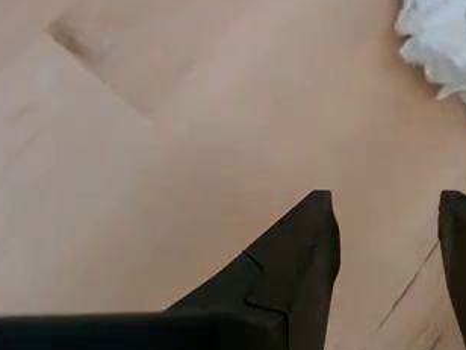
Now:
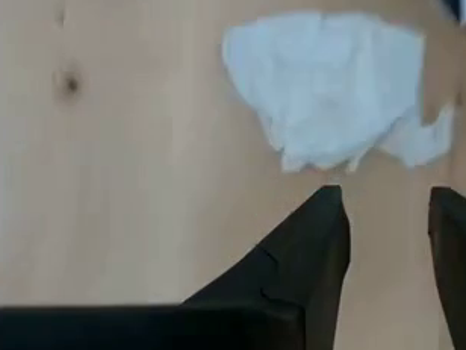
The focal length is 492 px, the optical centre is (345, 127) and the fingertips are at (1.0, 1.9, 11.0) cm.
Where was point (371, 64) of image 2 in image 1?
out of view
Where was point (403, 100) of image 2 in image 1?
out of view
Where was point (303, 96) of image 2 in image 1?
[457, 7]
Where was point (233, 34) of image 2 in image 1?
out of view
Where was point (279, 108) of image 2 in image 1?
[431, 3]
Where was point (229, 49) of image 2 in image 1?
out of view
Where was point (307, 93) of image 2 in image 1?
[463, 8]
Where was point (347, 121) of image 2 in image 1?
out of view
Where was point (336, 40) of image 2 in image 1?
out of view
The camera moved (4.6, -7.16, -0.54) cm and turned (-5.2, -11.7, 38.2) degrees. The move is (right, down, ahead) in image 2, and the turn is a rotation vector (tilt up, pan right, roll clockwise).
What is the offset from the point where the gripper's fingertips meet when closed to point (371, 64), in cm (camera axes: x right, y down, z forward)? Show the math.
Same point in image 1: out of view, so can't triangulate
Estimated depth ≈ 16.0 cm
Right of the camera = (x - centre x) × depth / focal length = (371 - 345) × 16.0 / 492 = 0.8 cm
Down from the camera = (y - centre y) × depth / focal length = (64 - 127) × 16.0 / 492 = -2.0 cm
Offset = (right, down, depth) - fingertips = (0.8, -2.0, 16.0) - (1.0, 1.9, 11.0) = (-0.2, -3.9, 5.0) cm
Would closing now pinch that exact spot? no
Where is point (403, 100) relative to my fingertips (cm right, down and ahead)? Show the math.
Same point in image 1: out of view, so can't triangulate
Estimated depth ≈ 15.7 cm
Right of the camera = (x - centre x) × depth / focal length = (403 - 345) × 15.7 / 492 = 1.9 cm
Down from the camera = (y - centre y) × depth / focal length = (100 - 127) × 15.7 / 492 = -0.9 cm
Offset = (right, down, depth) - fingertips = (1.9, -0.9, 15.7) - (1.0, 1.9, 11.0) = (0.9, -2.8, 4.7) cm
Would closing now pinch that exact spot? no
